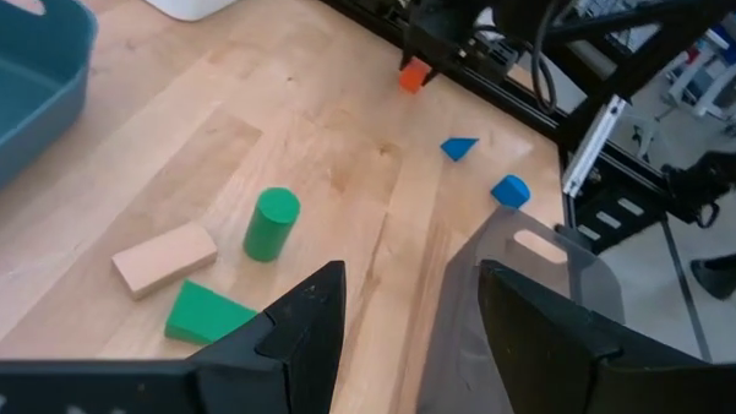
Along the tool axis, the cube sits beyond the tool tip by 44.4 centimetres.
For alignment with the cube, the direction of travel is right.
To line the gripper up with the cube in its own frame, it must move 5.1 centimetres up.
